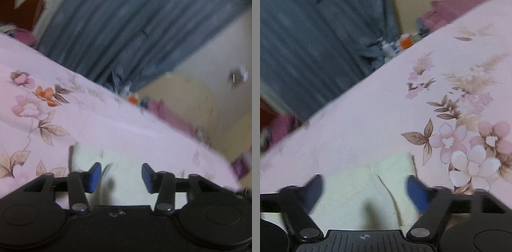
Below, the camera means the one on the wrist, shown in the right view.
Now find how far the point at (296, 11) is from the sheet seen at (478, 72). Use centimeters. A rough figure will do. Just about 133 centimeters.
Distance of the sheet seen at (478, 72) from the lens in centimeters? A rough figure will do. The depth is 26 centimeters.
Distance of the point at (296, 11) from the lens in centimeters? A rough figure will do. Somewhere near 105 centimeters.
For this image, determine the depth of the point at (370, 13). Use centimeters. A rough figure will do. Close to 120 centimeters.
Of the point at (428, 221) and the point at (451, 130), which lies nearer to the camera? Pretty sure it's the point at (428, 221).
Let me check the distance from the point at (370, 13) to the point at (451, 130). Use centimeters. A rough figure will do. About 129 centimeters, straight-line.
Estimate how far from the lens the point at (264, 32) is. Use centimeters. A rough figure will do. It's 108 centimeters away.
